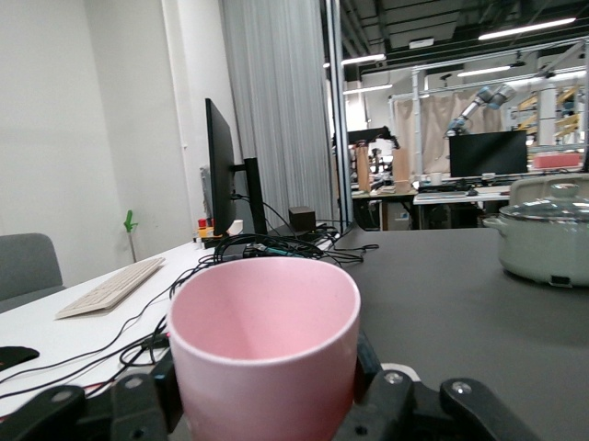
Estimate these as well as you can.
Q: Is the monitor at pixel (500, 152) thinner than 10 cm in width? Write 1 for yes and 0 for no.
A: 0
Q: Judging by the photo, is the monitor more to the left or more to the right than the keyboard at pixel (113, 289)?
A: Right.
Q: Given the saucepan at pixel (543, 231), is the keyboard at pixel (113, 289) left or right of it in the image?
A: Left.
